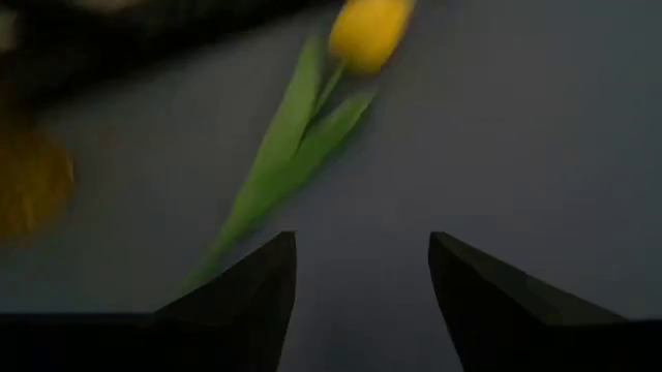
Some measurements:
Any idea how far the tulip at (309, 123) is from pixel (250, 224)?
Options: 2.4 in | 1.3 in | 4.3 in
2.4 in
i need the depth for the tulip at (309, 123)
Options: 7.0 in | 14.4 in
7.0 in
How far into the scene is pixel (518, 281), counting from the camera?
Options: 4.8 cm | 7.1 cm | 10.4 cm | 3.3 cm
7.1 cm
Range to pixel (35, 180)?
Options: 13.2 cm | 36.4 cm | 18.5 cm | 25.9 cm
18.5 cm
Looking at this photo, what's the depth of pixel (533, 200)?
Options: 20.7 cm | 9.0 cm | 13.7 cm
13.7 cm
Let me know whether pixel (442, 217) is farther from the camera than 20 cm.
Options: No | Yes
No
